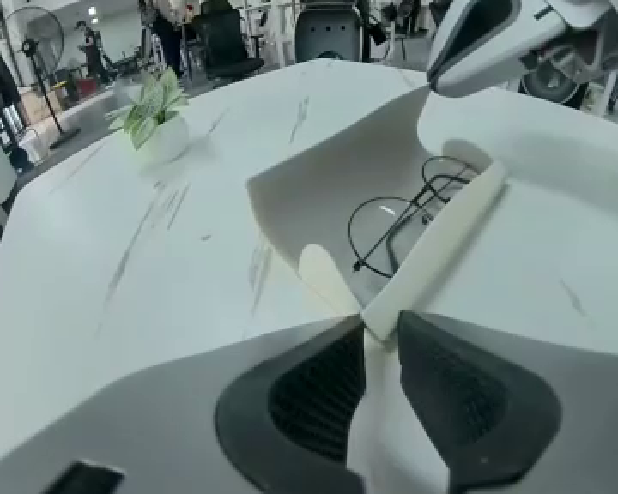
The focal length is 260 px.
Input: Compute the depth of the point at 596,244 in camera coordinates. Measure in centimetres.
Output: 11.1 centimetres
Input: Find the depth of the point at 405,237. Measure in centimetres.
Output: 14.4 centimetres
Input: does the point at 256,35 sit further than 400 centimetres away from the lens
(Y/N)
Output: N
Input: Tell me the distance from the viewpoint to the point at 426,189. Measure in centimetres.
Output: 16.1 centimetres
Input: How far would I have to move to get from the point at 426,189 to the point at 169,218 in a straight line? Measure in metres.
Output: 0.204 metres
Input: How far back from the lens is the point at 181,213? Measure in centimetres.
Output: 21.5 centimetres
